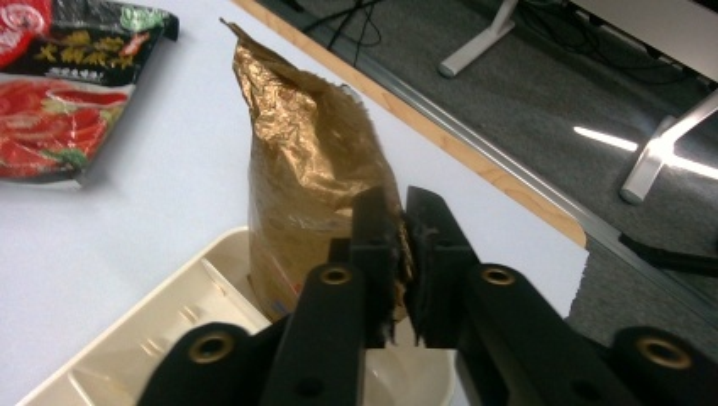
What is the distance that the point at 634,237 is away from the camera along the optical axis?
1.149 metres

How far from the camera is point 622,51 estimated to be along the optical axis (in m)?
1.638

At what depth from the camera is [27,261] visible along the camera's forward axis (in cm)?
23.8

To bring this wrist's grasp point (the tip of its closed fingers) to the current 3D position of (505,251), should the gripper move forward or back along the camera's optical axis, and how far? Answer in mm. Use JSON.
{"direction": "forward", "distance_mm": 182}

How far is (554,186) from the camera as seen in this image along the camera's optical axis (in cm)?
120.3

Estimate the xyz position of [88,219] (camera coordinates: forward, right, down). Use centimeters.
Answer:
(25.8, -19.0, 1.2)

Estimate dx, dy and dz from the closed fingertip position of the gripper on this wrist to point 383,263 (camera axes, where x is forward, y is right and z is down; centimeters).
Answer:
(-3.8, -0.4, 0.6)

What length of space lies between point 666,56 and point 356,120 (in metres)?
1.604

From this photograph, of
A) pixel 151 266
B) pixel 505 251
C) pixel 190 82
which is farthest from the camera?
pixel 190 82

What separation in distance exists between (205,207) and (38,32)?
222mm

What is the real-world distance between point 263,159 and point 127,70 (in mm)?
265

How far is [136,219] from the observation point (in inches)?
10.38

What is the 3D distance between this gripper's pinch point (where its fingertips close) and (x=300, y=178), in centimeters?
2.9

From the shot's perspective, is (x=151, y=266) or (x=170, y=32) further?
(x=170, y=32)

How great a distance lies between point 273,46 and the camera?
0.373m

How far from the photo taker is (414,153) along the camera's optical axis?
0.333m

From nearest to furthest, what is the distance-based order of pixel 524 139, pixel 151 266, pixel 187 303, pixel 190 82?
pixel 187 303, pixel 151 266, pixel 190 82, pixel 524 139

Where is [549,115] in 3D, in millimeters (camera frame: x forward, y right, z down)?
(1359, 710, -321)

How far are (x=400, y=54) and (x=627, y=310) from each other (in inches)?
43.79

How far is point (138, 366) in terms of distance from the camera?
0.210m

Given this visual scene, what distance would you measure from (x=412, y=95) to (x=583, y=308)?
85.1 cm

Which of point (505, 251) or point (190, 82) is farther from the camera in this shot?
point (190, 82)

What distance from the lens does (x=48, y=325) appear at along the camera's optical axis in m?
0.222

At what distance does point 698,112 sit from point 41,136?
65.63 inches

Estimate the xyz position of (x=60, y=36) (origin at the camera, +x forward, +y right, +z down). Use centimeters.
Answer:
(31.7, -25.8, -14.4)

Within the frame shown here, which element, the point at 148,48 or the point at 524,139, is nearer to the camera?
the point at 148,48

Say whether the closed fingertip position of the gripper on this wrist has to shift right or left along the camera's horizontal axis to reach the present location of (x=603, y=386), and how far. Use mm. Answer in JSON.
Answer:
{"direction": "right", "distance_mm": 22}
